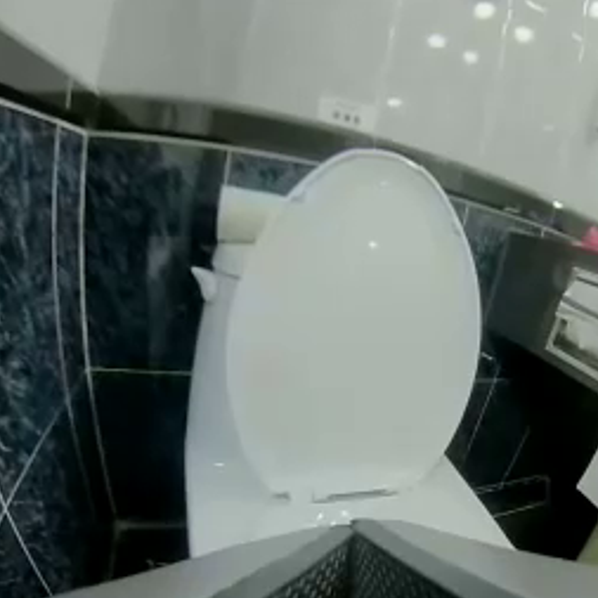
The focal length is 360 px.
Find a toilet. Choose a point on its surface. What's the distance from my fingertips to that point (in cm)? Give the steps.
Where the fingertips would meet: pixel (373, 510), depth ≈ 11.0 cm
Toilet: pixel (341, 327), depth ≈ 43.7 cm
Ahead = object depth − fingertip depth = 43.7 − 11.0 = 32.7 cm
Right of the fingertips ≈ -1.8 cm
Down from the fingertips ≈ -7.7 cm
Total distance = √(ahead² + right² + down²) = √(32.7² + (-1.8)² + (-7.7)²) = 33.6 cm
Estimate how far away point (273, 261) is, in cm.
38.9
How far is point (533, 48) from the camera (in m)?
0.571
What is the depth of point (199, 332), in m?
0.516
